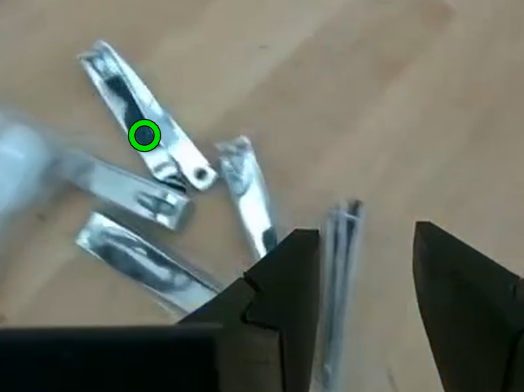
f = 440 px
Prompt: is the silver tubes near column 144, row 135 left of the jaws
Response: yes

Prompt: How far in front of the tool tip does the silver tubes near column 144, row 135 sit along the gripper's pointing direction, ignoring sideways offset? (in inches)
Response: Still 3.5 inches.

